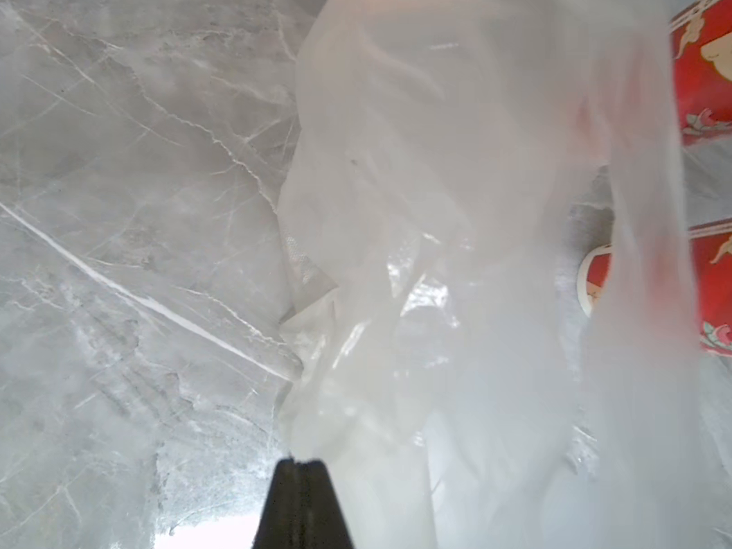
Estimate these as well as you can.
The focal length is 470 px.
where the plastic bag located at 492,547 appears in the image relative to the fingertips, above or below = below
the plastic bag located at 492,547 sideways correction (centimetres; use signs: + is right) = +13
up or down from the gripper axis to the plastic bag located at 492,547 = down
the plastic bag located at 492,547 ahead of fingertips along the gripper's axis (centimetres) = 12
